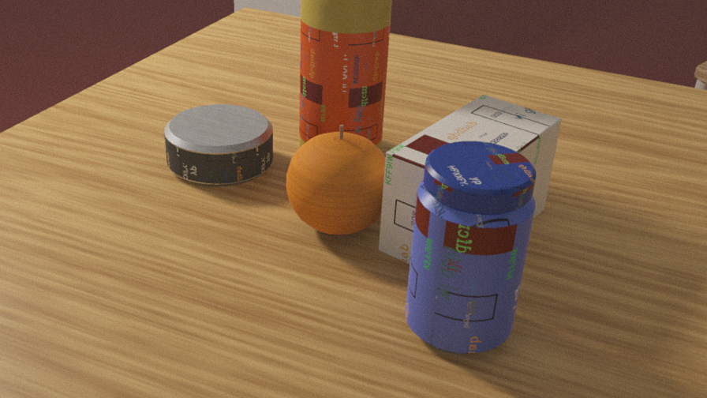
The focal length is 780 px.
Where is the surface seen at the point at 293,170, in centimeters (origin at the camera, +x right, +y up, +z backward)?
(-4.1, 2.0, -53.1)

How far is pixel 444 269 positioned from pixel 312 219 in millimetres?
134

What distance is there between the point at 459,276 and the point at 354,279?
0.107 meters

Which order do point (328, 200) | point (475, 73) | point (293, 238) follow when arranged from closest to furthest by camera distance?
point (328, 200) → point (293, 238) → point (475, 73)

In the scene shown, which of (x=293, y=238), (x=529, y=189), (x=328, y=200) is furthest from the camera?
(x=293, y=238)

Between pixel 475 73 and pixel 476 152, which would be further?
pixel 475 73

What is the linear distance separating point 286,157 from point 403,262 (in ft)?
0.560

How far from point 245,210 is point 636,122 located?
397 millimetres

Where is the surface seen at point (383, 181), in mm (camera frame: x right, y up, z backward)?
(20, 12, -512)

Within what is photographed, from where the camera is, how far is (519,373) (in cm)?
44.1

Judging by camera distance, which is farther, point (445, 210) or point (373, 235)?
point (373, 235)

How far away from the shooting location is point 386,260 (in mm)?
530

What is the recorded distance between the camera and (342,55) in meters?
0.590

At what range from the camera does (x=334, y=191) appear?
1.682 ft

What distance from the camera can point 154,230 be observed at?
0.548m

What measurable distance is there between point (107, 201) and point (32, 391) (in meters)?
0.194

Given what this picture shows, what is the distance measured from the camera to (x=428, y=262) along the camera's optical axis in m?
0.427

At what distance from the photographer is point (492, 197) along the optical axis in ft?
1.298

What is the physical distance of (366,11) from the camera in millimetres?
576

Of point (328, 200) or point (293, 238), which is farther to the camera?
point (293, 238)

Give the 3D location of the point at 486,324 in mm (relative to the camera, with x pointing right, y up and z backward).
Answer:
(74, -70, -436)

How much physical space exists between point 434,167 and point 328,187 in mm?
116

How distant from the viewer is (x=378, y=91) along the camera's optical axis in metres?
0.620
